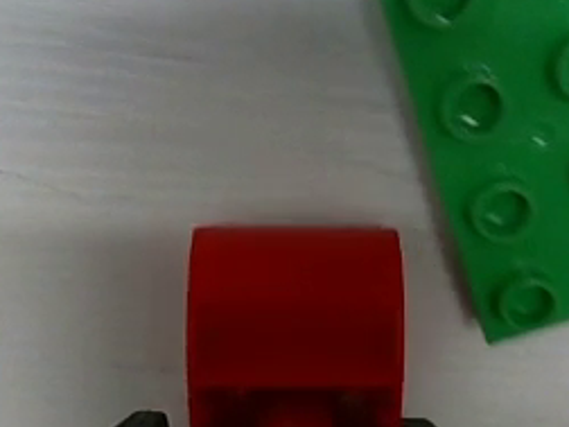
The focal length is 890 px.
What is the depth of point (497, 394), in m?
0.157
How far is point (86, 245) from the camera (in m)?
0.142
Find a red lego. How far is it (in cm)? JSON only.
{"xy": [294, 306], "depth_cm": 12.4}
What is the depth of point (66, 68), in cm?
12.8
